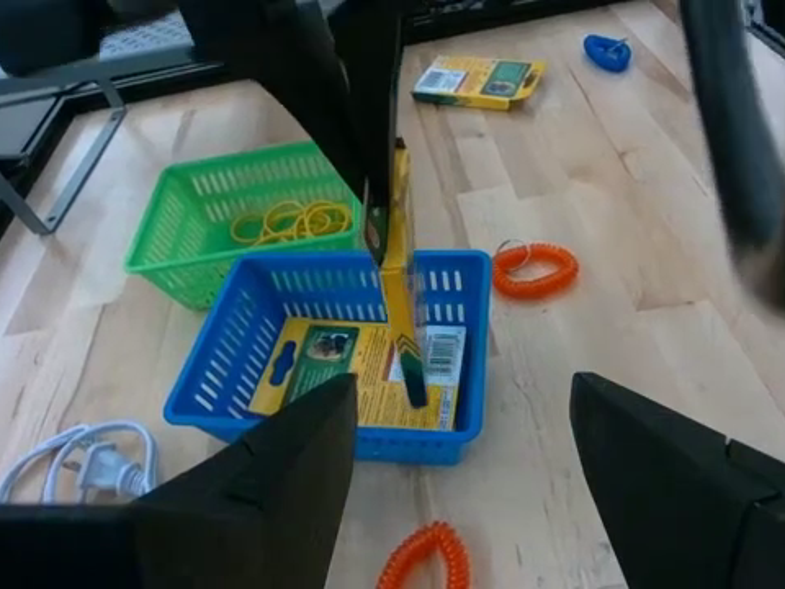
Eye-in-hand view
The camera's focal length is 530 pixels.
How far away along the pointing direction is the green basket seen at (219, 188) from the gripper fingertips? A rough figure will do.
=> 32 cm
Would a 40 cm advance of the TCP along its approach vector fall short of the blue basket seen at (321, 285)? Write 1 for yes and 0 for no.
=> 0
Estimate the left/right move needed to align the gripper with the blue basket seen at (321, 285). A rough figure will do.
=> left: 7 cm
